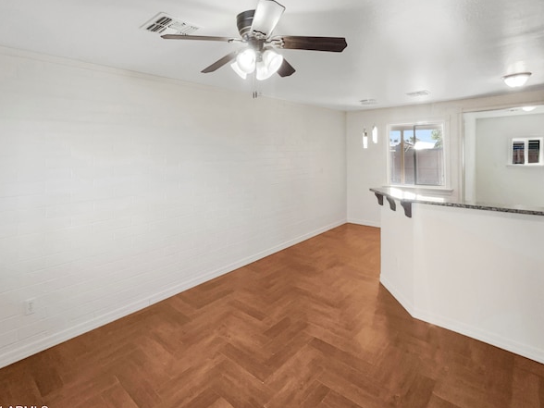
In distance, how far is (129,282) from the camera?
10.1 feet

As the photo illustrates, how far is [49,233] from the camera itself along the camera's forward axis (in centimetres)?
253

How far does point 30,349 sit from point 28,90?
215cm

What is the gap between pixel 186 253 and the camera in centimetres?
359

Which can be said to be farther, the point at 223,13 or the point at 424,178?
the point at 424,178

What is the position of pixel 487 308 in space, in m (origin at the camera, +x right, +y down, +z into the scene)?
(1.80, 0.88, 2.43)

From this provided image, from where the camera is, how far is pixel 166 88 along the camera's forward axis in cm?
326

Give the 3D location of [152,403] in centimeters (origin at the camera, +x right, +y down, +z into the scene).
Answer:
(-79, 133, 190)

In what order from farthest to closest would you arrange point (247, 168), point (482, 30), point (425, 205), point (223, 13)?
point (247, 168), point (425, 205), point (482, 30), point (223, 13)

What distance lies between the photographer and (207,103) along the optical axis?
12.1 feet

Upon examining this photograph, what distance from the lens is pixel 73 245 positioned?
2.67 metres

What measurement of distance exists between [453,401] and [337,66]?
2.95 meters

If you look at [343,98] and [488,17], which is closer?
[488,17]

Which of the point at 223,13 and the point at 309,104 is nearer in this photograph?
the point at 223,13

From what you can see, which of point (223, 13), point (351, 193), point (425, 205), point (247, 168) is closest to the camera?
point (223, 13)

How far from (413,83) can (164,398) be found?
429cm

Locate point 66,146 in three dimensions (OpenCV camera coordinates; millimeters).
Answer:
(-1819, -504, 2584)

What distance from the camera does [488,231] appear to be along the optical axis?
239 centimetres

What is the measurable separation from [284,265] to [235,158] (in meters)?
1.71

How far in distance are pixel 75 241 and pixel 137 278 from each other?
2.45 feet

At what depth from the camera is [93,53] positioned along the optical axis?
8.07 ft

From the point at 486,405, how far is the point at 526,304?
0.89 metres

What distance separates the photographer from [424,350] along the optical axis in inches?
93.0
